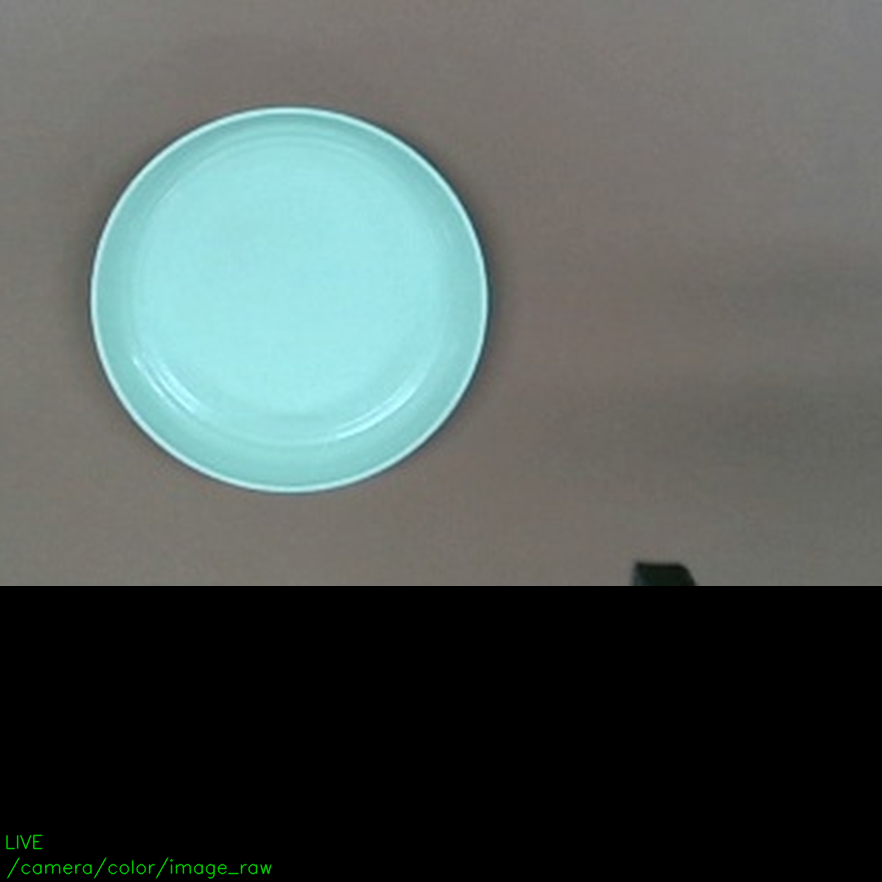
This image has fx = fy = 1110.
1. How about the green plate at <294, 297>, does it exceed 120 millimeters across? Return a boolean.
True
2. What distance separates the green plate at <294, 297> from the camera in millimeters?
About 572 millimeters
